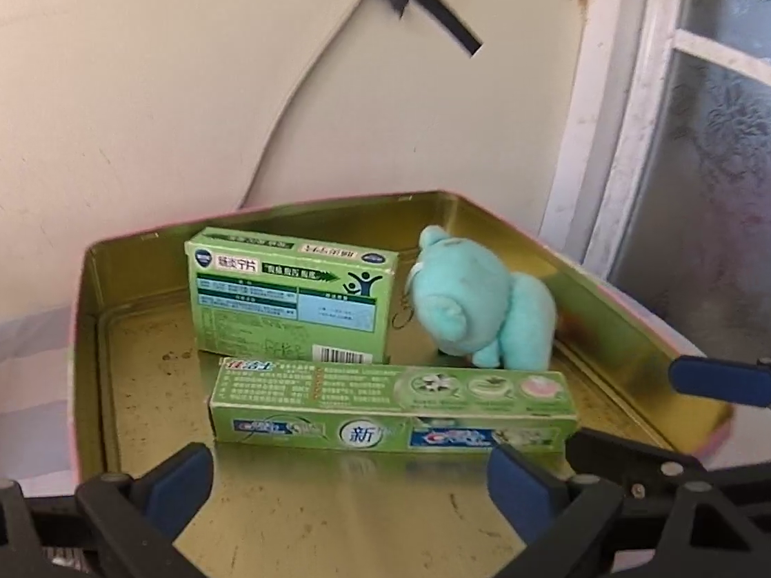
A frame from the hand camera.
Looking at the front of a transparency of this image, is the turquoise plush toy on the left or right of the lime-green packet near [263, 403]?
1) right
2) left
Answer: 1)
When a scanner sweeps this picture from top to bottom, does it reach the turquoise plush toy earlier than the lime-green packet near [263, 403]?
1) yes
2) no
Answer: 1)
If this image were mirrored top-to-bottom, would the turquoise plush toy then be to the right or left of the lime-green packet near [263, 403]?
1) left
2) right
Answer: 2)
